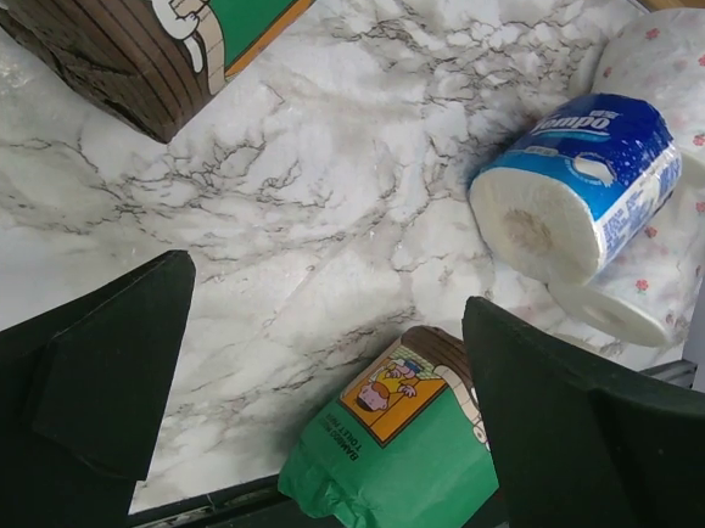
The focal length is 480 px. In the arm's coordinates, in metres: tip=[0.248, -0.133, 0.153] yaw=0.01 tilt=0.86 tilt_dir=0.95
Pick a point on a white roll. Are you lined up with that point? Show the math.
White roll: pixel (638, 302)
Spot straight below the gripper: (187, 237)
Offset right in the image ≈ 0.334 m
Offset up in the image ≈ -0.077 m
Image right, in the arm's axes = (cos(yaw), sin(yaw)) = (cos(0.01), sin(0.01)) = (1.000, 0.010)
Image up, in the arm's axes = (-sin(yaw), cos(yaw)) = (-0.010, 1.000)
Move = offset right * image right + offset up * image up = 0.334 * (1.000, 0.010) + (-0.077) * (-0.010, 1.000) = (0.335, -0.074) m
New position = tip + move = (0.248, -0.133) + (0.335, -0.074) = (0.583, -0.207) m
Distance to move = sqrt(0.335^2 + (-0.074)^2) = 0.343 m
Lined up (within 0.02 m)? 0.343 >= 0.02, so no
